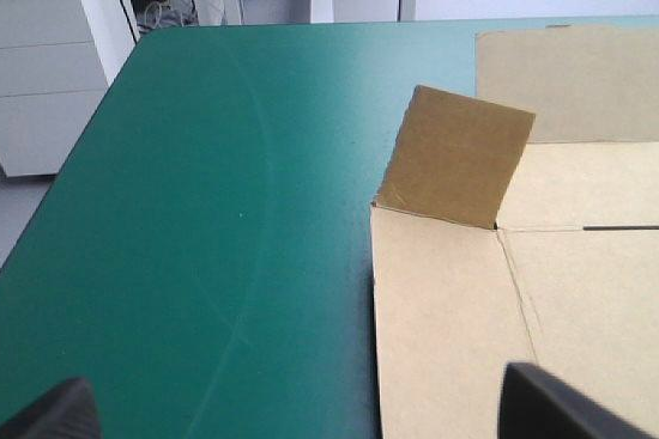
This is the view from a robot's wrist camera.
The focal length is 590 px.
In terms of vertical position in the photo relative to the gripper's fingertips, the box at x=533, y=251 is further up.
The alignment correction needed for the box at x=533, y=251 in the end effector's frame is 0.173 meters right and 0.075 meters down.
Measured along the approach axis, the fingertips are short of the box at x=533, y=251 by 0.295 meters.
